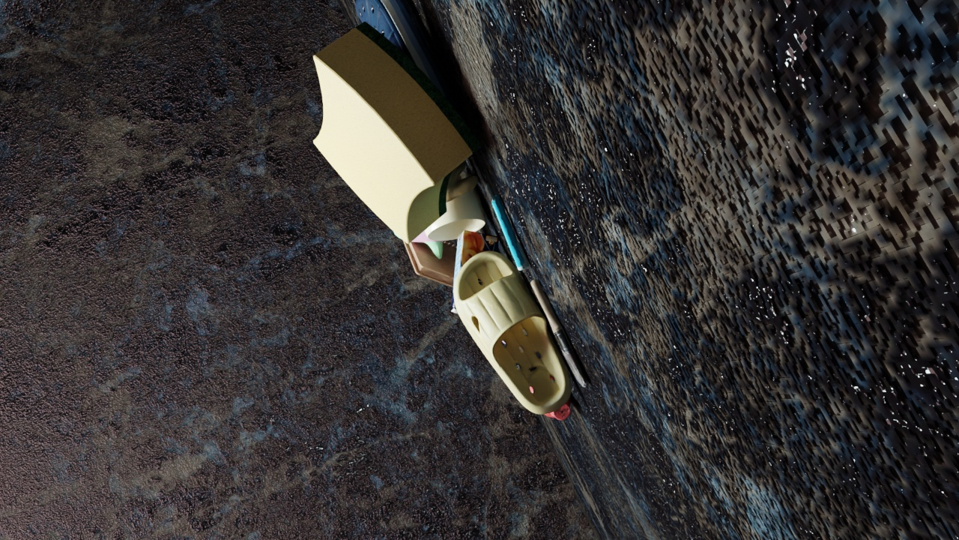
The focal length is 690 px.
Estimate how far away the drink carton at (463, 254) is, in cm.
109.6
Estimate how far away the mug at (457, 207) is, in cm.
111.2
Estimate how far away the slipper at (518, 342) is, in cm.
101.0
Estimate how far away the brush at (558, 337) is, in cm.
88.3
